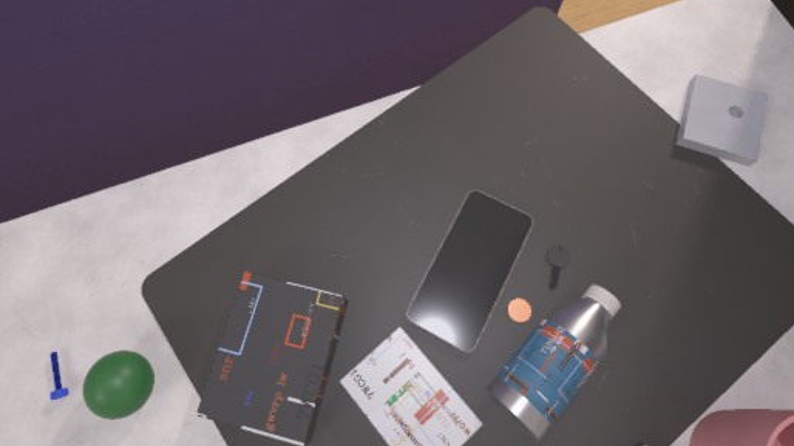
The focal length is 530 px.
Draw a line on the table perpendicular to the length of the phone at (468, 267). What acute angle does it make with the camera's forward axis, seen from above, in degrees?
About 61 degrees
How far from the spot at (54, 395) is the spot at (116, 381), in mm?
About 87 mm
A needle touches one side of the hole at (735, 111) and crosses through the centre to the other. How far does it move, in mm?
About 15 mm
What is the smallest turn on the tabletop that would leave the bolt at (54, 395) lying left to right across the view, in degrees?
About 68 degrees
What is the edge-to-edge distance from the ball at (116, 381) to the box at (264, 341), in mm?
About 51 mm
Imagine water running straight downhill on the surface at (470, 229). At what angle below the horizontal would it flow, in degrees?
About 0 degrees
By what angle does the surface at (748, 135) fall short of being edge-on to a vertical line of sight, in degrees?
About 90 degrees
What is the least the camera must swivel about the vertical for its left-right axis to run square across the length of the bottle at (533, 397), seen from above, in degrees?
About 47 degrees
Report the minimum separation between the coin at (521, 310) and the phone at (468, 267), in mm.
About 10 mm
